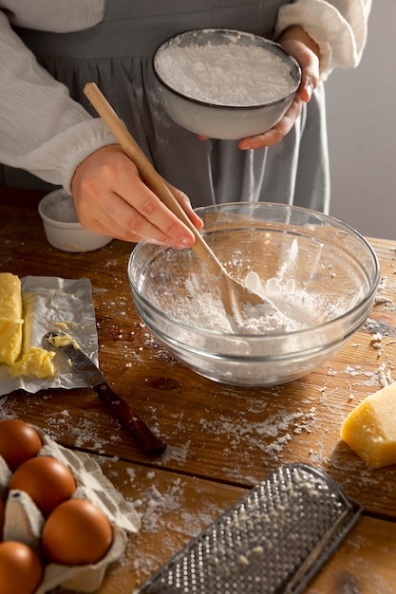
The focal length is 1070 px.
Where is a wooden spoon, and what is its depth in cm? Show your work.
Position in the image: (165, 194)
Endpoints: (85, 84), (262, 312)
Span in the image = √((262 - 85)² + (312 - 84)²) = 289 px
Physical span ≈ 25.7 cm
Depth = focal length · physical span / span in the image = 1070 · 25.7 / 289 = 95.2 cm
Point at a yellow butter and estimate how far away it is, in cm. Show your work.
Position in the image: (34, 363)
Endpoints: (9, 370), (53, 357)
Span in the image = √((53 - 9)² + (370 - 357)²) = 46 px
Physical span ≈ 4.1 cm
Depth = focal length · physical span / span in the image = 1070 · 4.1 / 46 = 95.4 cm
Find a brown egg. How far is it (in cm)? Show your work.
Position in the image: (76, 533)
Endpoints: (43, 547), (109, 522)
Span in the image = √((109 - 43)² + (547 - 522)²) = 71 px
Physical span ≈ 5.1 cm
Depth = focal length · physical span / span in the image = 1070 · 5.1 / 71 = 76.9 cm
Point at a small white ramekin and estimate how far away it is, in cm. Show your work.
Position in the image: (66, 225)
Endpoints: (42, 198), (91, 250)
Span in the image = √((91 - 42)² + (250 - 198)²) = 71 px
Physical span ≈ 7.5 cm
Depth = focal length · physical span / span in the image = 1070 · 7.5 / 71 = 113.0 cm
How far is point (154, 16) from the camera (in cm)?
108.6
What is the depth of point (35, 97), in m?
1.03
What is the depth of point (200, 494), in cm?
84.3
